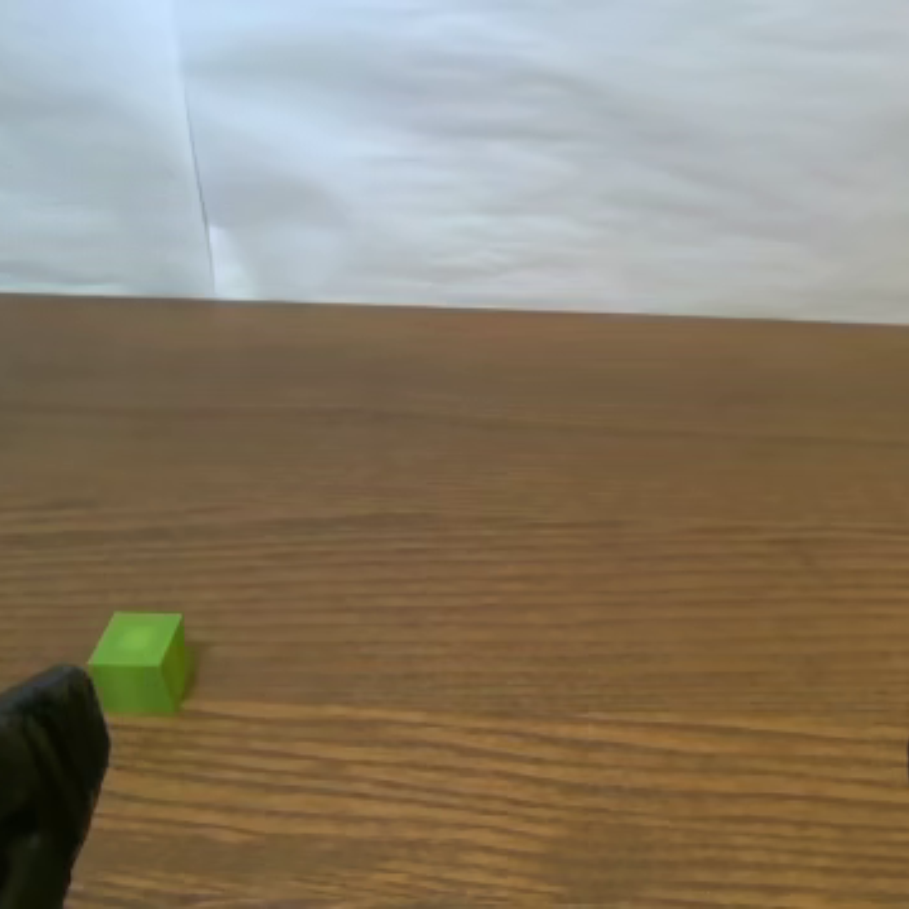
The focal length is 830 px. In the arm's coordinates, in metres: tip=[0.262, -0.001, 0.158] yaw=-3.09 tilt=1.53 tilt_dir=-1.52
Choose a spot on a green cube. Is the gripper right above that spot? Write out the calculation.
Green cube: pixel (140, 657)
Going straight down, the gripper lands: below the picture
Gap right in the picture: about -0.131 m
Gap up in the picture: about 0.146 m
Picture right, in the arm's axes = (cos(yaw), sin(yaw)) = (cos(-3.09), sin(-3.09)) = (-0.999, -0.052)
Picture up, in the arm's axes = (-sin(yaw), cos(yaw)) = (0.052, -0.999)
Move = gap right * picture right + gap up * picture up = -0.131 * (-0.999, -0.052) + 0.146 * (0.052, -0.999) = (0.138, -0.139) m
Target = tip + move = (0.262, -0.001) + (0.138, -0.139) = (0.400, -0.140) m
Length of the move = sqrt(0.138^2 + (-0.139)^2) = 0.196 m
Lined up (within 0.02 m)? 0.196 >= 0.02, so no
